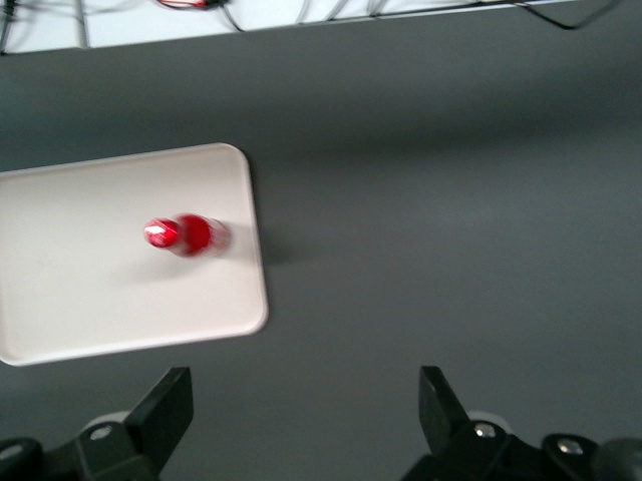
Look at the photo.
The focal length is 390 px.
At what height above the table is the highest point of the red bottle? 18.0 cm
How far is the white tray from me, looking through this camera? 52.5 cm
